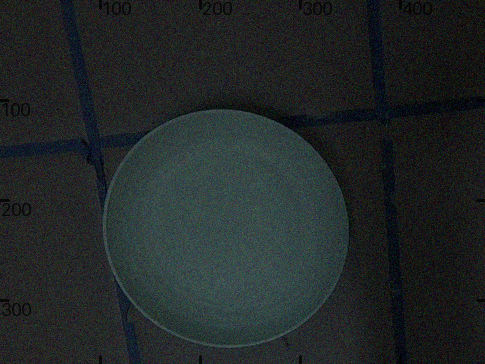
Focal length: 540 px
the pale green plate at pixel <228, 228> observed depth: 18.0 inches
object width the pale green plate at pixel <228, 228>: 7.9 inches
